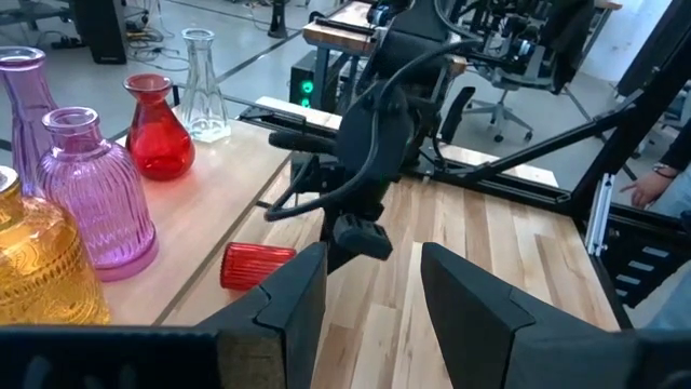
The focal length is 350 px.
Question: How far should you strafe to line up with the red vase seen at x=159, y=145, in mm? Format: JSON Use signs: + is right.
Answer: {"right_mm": -210}

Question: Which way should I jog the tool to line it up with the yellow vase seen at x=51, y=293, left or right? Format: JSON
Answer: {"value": "left"}

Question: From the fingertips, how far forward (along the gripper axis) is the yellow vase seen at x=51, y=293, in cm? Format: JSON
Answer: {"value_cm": 6.3}

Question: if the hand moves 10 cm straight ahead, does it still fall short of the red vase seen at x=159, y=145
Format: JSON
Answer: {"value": true}

